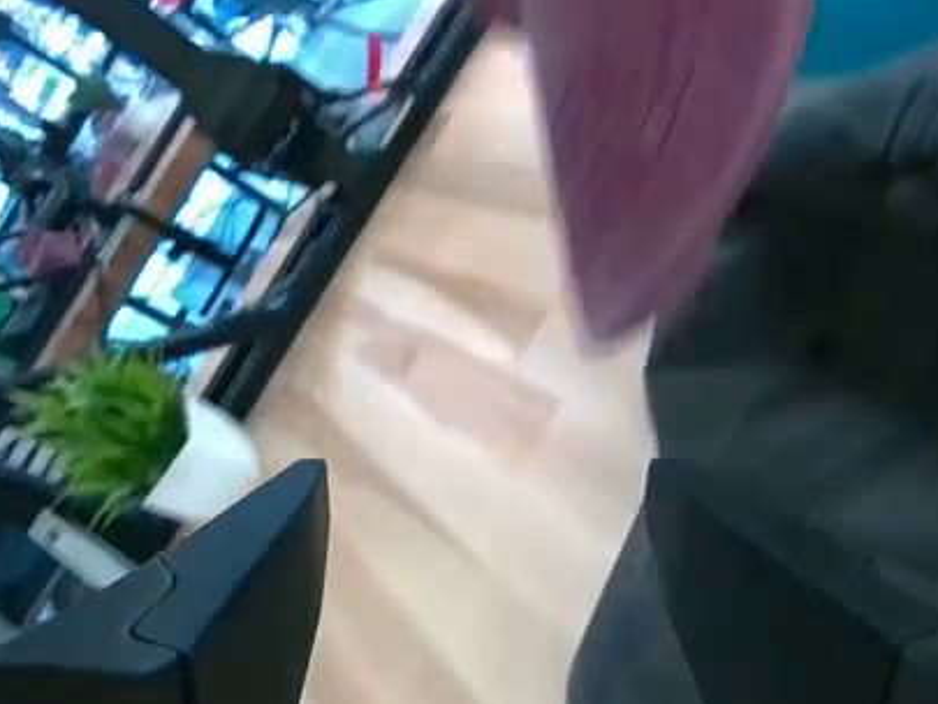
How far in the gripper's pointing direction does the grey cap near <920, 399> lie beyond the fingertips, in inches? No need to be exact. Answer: 4 inches
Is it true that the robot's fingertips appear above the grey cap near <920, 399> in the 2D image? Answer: no
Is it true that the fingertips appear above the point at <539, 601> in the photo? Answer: yes
